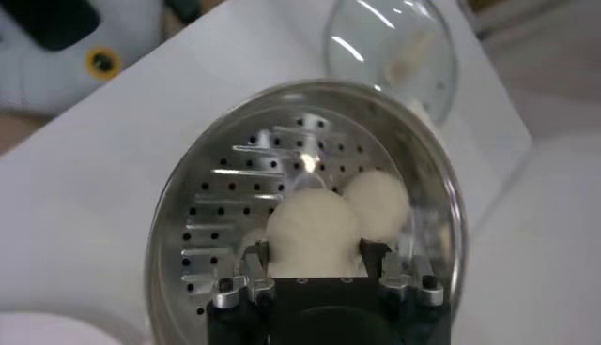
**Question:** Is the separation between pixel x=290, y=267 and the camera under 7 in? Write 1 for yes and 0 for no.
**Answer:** 0

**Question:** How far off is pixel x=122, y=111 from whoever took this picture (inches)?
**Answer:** 15.4 in

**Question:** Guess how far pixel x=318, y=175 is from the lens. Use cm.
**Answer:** 32.9 cm

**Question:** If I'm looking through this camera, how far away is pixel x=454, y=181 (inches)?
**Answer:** 12.1 in

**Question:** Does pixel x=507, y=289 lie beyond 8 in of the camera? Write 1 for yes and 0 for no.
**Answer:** 1

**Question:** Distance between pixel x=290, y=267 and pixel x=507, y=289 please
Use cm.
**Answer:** 45.1 cm

